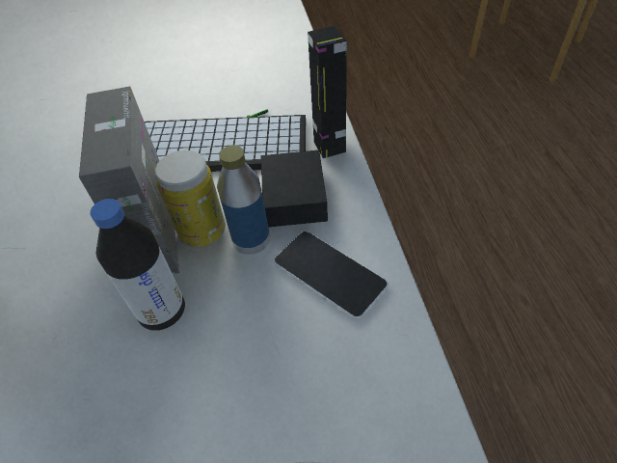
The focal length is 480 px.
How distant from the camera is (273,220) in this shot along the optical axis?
28.05 inches

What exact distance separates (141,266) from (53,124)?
0.548 metres

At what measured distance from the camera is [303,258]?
67.4cm

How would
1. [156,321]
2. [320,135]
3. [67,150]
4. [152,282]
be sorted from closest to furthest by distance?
1. [152,282]
2. [156,321]
3. [320,135]
4. [67,150]

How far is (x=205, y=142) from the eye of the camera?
83.3cm

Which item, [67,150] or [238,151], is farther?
[67,150]

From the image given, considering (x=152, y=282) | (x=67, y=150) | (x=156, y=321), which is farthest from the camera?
(x=67, y=150)

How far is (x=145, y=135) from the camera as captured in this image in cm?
65.0

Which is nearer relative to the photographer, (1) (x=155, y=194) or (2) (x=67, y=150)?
(1) (x=155, y=194)

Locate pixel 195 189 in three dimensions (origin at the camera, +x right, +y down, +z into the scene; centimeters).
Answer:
(-14.6, -5.4, 62.3)

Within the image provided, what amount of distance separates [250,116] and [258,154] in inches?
4.78

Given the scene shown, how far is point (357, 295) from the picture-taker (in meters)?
0.630

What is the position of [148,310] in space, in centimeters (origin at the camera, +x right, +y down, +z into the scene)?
(-19.3, 9.5, 58.4)

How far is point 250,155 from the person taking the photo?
80.4cm

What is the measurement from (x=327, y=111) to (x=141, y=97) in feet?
1.402

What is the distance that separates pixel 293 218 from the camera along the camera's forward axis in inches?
28.07

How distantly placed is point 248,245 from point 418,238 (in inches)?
41.59

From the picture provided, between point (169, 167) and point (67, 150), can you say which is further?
point (67, 150)

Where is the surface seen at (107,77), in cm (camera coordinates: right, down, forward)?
(-42.2, -32.3, 101.2)

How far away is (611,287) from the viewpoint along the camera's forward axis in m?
1.469

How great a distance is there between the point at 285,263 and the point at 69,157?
0.465 metres

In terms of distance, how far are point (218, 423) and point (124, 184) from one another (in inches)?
11.35

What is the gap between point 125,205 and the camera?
0.563 metres
